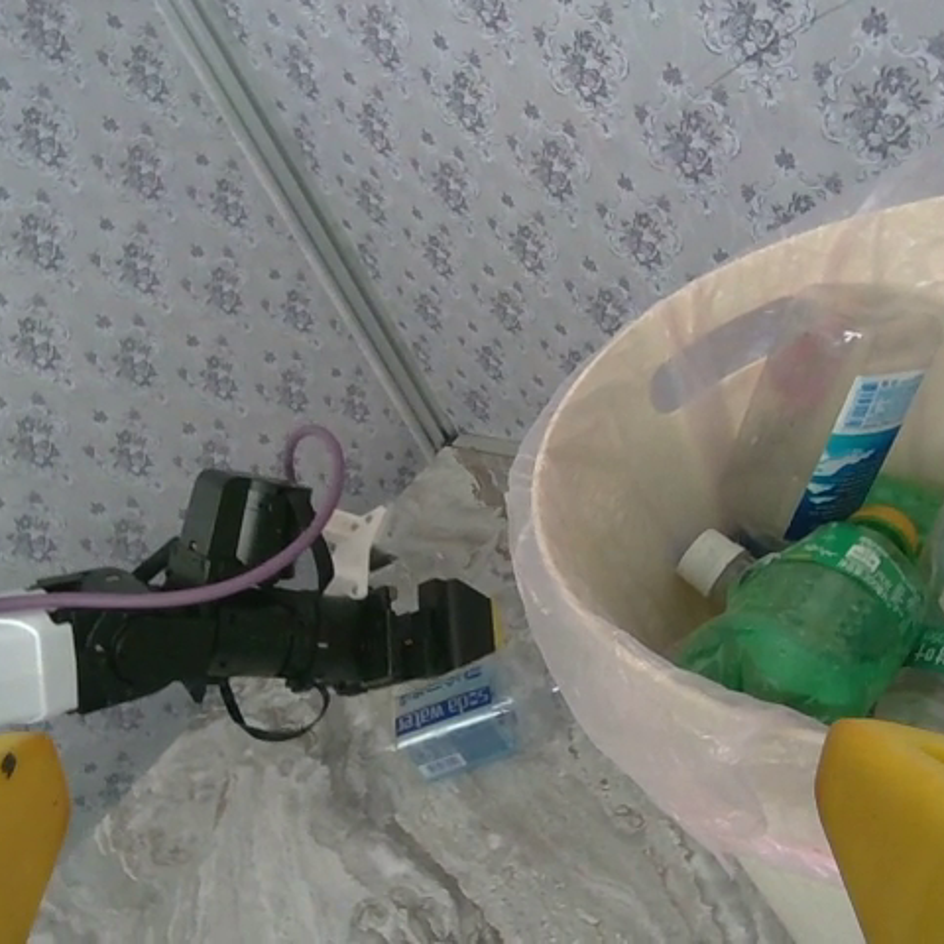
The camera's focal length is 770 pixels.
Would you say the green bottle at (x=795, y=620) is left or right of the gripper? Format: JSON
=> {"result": "right"}
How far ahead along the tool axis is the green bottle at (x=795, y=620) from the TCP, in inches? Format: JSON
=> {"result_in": 5.7}
